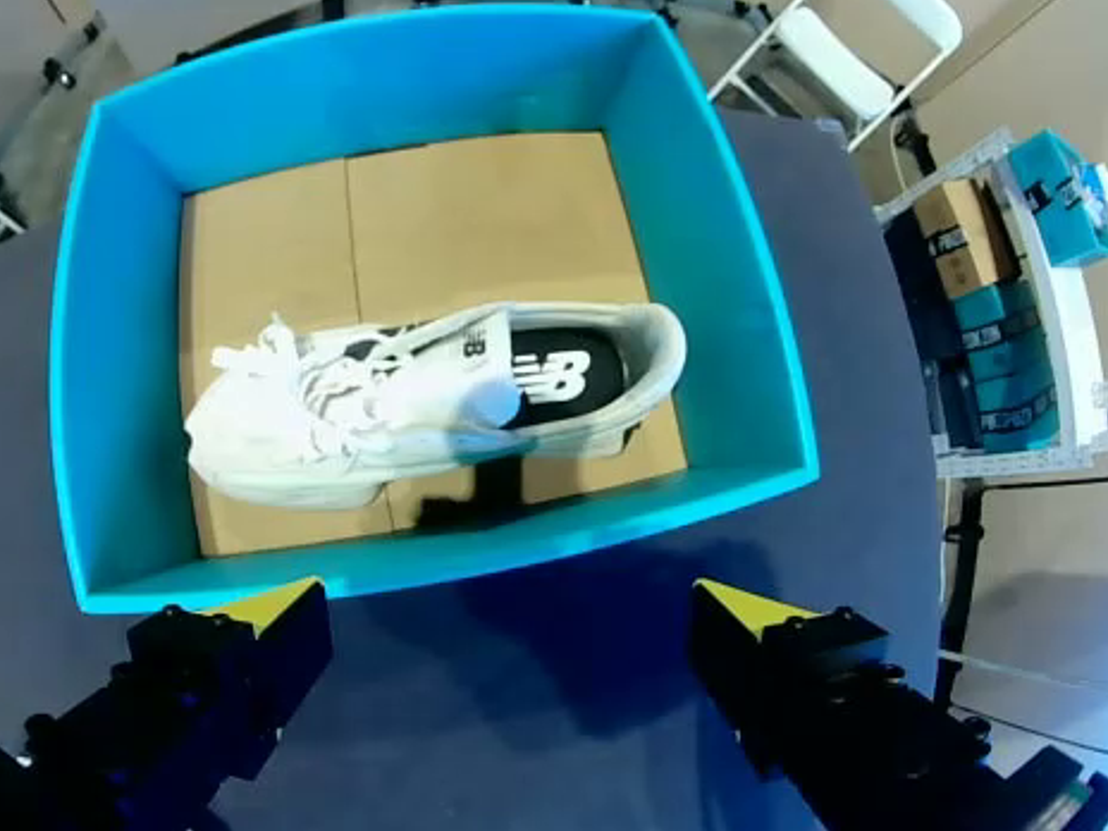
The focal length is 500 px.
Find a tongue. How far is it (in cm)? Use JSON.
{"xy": [459, 380], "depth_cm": 22.3}
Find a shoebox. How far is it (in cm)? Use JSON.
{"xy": [342, 91], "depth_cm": 27.2}
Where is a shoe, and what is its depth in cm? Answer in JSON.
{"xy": [311, 421], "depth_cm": 23.6}
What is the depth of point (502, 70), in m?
0.285
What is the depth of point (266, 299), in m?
0.324
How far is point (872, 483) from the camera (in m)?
0.373
